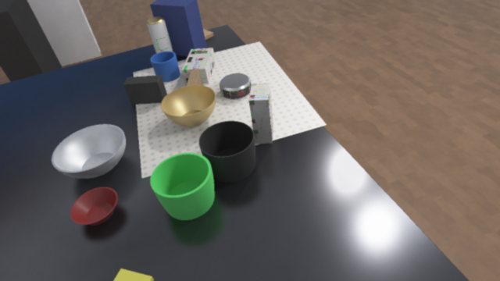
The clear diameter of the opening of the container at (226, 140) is 10.7 centimetres.
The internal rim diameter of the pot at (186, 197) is 10.1 centimetres.
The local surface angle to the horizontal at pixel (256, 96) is 2°.
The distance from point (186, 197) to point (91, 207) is 22.8 centimetres.
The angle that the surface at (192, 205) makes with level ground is 84°.
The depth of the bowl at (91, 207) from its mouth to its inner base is 2.5 centimetres.
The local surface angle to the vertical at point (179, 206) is 5°.
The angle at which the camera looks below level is 41°.
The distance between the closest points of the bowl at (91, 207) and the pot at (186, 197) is 8.0 centimetres.
